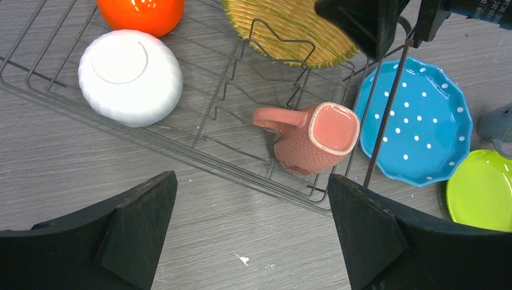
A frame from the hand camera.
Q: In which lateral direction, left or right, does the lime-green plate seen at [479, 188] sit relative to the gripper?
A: Right
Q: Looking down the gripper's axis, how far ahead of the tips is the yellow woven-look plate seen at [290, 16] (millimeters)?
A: Around 256 mm
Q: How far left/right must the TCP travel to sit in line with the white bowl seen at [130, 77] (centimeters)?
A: Left 12.9 cm
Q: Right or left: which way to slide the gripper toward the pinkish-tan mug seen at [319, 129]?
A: Right
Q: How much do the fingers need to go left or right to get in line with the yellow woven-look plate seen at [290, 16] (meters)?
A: Right 0.048 m
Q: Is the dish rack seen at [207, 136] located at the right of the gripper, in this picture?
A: No
